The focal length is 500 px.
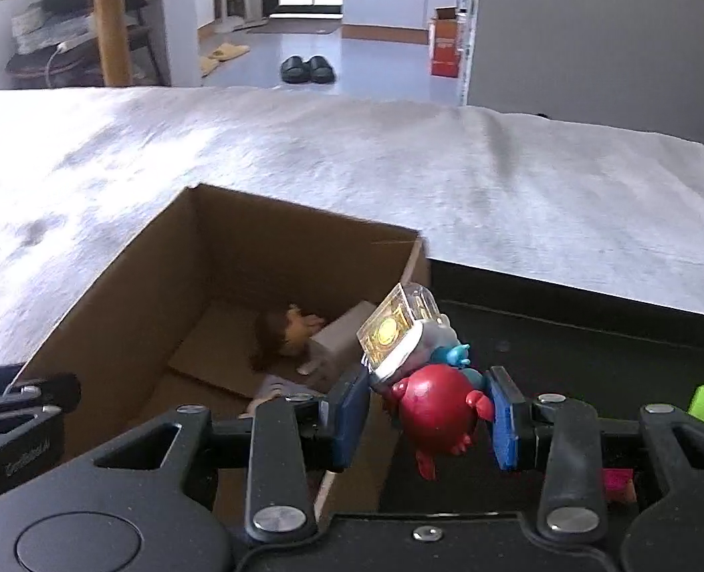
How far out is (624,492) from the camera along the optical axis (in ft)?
0.63

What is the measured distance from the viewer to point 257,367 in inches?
11.50

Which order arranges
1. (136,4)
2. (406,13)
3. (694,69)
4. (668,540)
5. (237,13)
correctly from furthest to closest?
(237,13), (406,13), (136,4), (694,69), (668,540)

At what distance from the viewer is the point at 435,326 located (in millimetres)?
134

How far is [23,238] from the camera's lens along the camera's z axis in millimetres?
429

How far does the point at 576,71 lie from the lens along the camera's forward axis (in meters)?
1.31

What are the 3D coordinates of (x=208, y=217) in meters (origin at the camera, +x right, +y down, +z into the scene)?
(-0.088, -0.040, 0.292)

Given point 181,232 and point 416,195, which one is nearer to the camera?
point 181,232

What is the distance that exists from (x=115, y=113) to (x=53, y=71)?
0.81 m

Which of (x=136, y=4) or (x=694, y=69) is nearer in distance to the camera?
(x=694, y=69)

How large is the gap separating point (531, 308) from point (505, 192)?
0.19 m

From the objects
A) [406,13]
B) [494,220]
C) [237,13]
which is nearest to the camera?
[494,220]

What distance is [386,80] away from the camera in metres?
2.00

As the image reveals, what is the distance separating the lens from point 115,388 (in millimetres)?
249

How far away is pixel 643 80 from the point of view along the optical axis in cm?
126.3

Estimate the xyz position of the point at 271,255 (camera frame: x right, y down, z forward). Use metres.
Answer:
(-0.048, -0.018, 0.293)

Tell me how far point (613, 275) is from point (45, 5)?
1.87 m

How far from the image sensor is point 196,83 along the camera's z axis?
1832mm

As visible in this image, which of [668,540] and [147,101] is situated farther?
[147,101]

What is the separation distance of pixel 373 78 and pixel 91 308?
201.7 cm

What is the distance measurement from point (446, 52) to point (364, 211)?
5.856ft

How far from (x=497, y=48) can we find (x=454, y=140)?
3.291 ft

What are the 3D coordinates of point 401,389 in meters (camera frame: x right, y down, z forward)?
(0.012, 0.027, 0.127)
